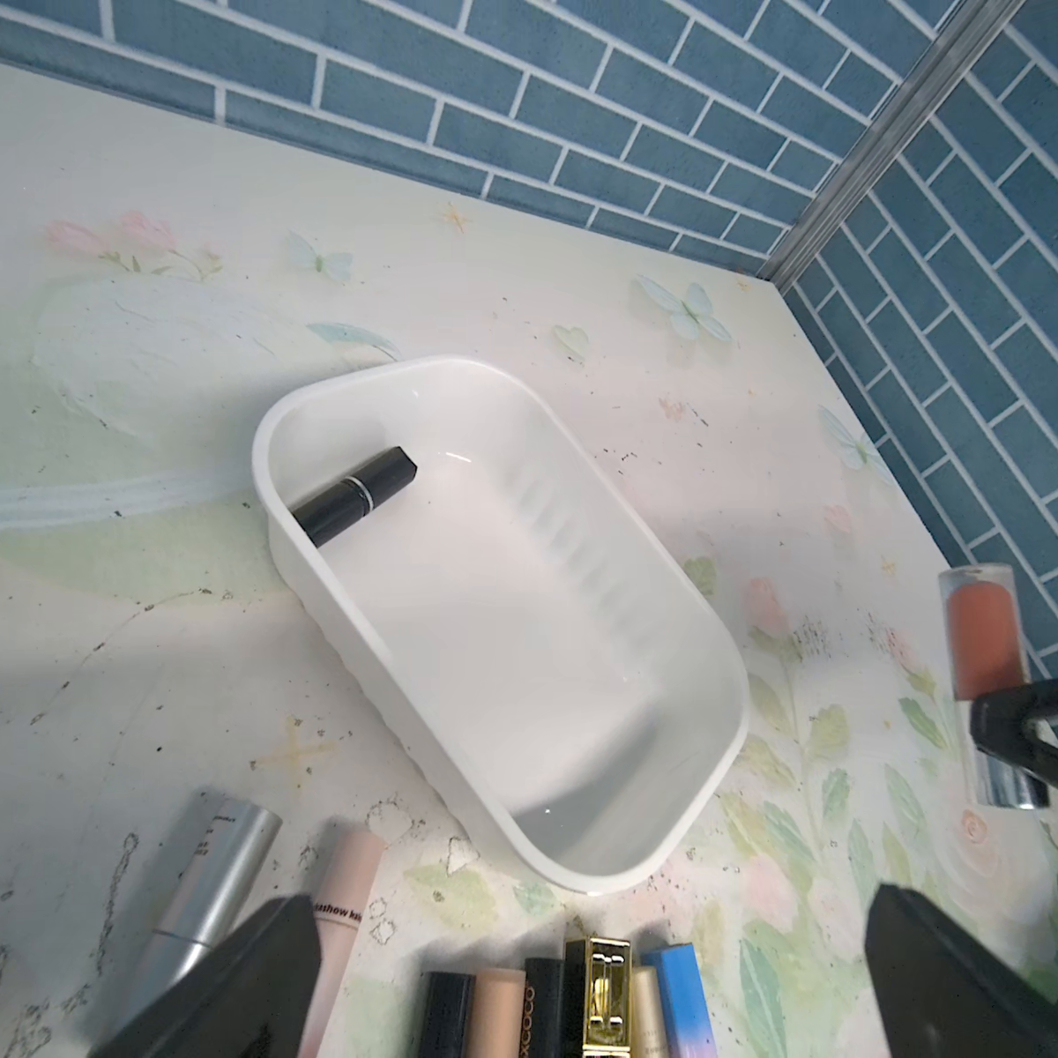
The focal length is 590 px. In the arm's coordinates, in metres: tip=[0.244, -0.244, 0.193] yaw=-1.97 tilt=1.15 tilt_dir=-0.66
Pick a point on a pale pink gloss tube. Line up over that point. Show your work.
Pale pink gloss tube: at (341, 897)
Going straight down, the gripper lands at: (347, 967)
Error right in the image ≈ -0.011 m
Error up in the image ≈ 0.020 m
Image right, in the arm's axes = (cos(yaw), sin(yaw)) = (cos(-1.97), sin(-1.97)) = (-0.389, -0.921)
Image up, in the arm's axes = (-sin(yaw), cos(yaw)) = (0.921, -0.389)
Move = error right × image right + error up × image up = -0.011 × (-0.389, -0.921) + 0.020 × (0.921, -0.389) = (0.023, 0.002) m
Goal = tip + move = (0.244, -0.244) + (0.023, 0.002) = (0.267, -0.242) m
Length of the move = √(0.023² + 0.002²) = 0.023 m
Lined up to begin with (within 0.02 m)? 0.023 ≥ 0.02, so no
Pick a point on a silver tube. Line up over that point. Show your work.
Silver tube: at (194, 923)
Going straight down, the gripper lands at: (347, 967)
Error right in the image ≈ -0.056 m
Error up in the image ≈ 0.010 m
Image right, in the arm's axes = (cos(yaw), sin(yaw)) = (cos(-1.97), sin(-1.97)) = (-0.389, -0.921)
Image up, in the arm's axes = (-sin(yaw), cos(yaw)) = (0.921, -0.389)
Move = error right × image right + error up × image up = -0.056 × (-0.389, -0.921) + 0.010 × (0.921, -0.389) = (0.031, 0.048) m
Goal = tip + move = (0.244, -0.244) + (0.031, 0.048) = (0.275, -0.196) m
Length of the move = √(0.031² + 0.048²) = 0.057 m
Lined up to begin with (within 0.02 m)? 0.057 ≥ 0.02, so no
